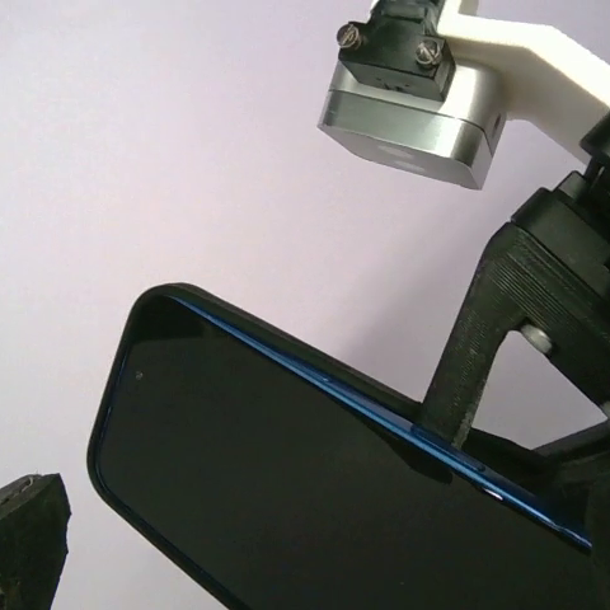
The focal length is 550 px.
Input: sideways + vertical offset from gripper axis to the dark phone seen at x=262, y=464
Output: left by 1.6 centimetres and down by 3.0 centimetres
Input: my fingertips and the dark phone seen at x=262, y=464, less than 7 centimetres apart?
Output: yes
